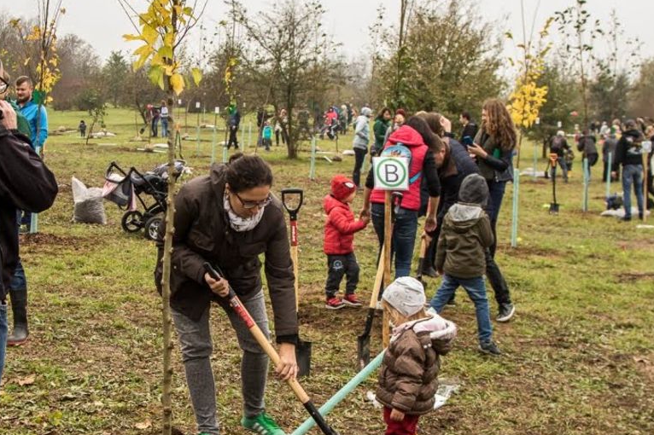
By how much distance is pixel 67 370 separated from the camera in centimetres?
558

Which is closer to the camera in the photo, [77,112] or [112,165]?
[112,165]

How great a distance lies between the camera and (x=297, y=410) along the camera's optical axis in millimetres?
5261

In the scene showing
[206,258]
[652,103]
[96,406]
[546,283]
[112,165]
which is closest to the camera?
[206,258]

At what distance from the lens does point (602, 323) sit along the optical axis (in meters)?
8.30

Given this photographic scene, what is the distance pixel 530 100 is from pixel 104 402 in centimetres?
1305

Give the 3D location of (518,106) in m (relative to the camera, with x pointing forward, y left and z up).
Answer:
(16.42, -3.82, 2.22)

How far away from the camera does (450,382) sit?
6.12 m

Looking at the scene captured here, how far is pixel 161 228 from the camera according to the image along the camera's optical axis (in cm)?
894

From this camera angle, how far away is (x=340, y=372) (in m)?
6.12

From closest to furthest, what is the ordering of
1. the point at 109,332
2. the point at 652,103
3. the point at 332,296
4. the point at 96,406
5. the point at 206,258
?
the point at 206,258, the point at 96,406, the point at 109,332, the point at 332,296, the point at 652,103

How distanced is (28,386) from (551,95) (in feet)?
94.4

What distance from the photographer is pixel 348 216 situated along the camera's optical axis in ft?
25.5

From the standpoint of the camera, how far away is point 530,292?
9481 millimetres

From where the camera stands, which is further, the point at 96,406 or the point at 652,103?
the point at 652,103

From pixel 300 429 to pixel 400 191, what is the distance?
3.21 metres

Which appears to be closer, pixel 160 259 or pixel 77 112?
pixel 160 259

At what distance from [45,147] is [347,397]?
2218 centimetres

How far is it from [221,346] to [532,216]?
38.1 ft

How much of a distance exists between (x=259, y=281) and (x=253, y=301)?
116 millimetres

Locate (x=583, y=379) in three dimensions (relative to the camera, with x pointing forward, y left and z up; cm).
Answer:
(656, -205, -130)

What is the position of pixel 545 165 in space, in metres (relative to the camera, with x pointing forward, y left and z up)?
(31.83, -8.42, 2.02)

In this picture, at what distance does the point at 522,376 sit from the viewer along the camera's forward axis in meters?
6.46
